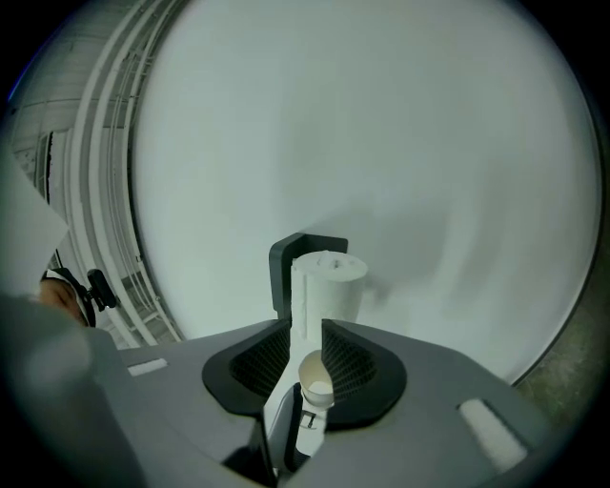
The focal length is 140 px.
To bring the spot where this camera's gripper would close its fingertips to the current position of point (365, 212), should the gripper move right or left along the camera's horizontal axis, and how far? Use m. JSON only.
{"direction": "right", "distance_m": 0.087}

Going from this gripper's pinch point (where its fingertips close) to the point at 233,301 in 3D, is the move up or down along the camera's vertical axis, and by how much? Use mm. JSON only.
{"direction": "down", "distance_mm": 85}

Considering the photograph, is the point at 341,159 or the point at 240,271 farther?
the point at 240,271

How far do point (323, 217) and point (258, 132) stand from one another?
165 millimetres

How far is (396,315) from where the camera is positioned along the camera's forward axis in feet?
0.713

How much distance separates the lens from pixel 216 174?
22.2cm

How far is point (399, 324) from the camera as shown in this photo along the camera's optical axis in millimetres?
221

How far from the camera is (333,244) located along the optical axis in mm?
200

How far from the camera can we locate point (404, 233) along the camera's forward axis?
0.582ft

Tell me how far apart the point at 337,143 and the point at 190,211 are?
320 mm

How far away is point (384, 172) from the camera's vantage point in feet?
0.517

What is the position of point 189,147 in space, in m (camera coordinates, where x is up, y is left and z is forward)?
(0.205, 0.244, 0.217)

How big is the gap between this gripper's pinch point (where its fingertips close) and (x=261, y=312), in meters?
0.236

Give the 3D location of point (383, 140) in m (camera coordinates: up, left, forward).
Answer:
(0.130, -0.096, 0.142)

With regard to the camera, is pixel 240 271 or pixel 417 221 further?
pixel 240 271

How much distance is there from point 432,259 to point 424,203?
3.38 inches

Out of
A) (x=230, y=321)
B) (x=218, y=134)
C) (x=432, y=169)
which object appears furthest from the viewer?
(x=230, y=321)

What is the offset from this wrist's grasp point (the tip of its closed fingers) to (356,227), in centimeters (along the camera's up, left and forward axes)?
(7.8, -7.7, 8.5)

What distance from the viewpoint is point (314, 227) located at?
8.17 inches

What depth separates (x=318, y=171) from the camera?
0.591ft

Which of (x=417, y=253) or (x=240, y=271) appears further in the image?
(x=240, y=271)

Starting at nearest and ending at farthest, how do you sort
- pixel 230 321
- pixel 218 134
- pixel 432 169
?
pixel 432 169 < pixel 218 134 < pixel 230 321

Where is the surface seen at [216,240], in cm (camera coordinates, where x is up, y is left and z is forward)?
(0.9, 18.1, 26.6)

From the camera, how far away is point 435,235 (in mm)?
165

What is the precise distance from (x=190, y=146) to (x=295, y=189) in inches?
10.22

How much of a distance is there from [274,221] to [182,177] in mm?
253

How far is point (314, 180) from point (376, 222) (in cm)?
10.3
